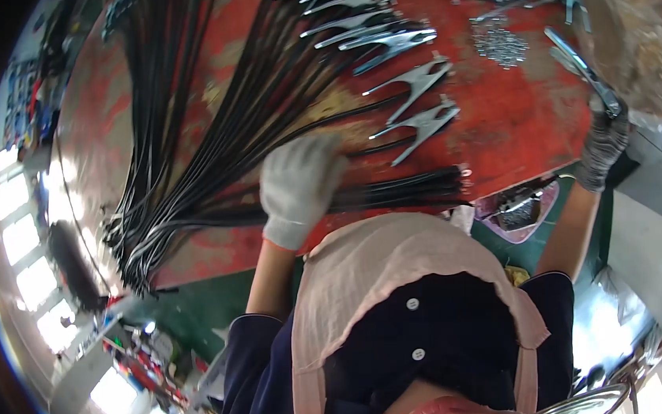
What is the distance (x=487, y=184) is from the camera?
0.346 metres

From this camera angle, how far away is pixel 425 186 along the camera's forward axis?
1.155ft

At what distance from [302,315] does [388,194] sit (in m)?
0.227

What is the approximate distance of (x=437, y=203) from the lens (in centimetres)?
36.9

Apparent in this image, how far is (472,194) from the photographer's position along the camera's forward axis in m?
0.351

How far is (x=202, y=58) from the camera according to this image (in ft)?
1.234

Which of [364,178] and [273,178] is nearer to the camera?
[273,178]

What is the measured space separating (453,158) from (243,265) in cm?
49.6

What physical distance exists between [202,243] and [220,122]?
302 millimetres

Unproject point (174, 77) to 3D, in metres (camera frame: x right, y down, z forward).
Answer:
(-0.358, -0.280, 0.403)

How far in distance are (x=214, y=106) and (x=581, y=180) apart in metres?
0.632

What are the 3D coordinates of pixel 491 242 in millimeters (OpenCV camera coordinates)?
(925, 213, 1184)

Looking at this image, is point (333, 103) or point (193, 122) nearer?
point (333, 103)

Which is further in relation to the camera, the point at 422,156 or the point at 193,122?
the point at 193,122

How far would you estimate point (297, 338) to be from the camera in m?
0.186

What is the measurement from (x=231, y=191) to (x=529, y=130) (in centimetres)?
56.3

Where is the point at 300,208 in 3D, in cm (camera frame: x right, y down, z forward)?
(-3.7, 0.2, 29.7)

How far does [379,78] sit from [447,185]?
0.645 ft

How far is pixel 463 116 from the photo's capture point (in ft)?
1.026

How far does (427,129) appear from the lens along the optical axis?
12.59 inches

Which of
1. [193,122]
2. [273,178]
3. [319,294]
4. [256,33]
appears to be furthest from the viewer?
[193,122]

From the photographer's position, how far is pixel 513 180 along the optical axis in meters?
0.321

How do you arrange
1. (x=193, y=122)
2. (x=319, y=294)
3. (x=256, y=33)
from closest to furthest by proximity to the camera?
(x=319, y=294) → (x=256, y=33) → (x=193, y=122)
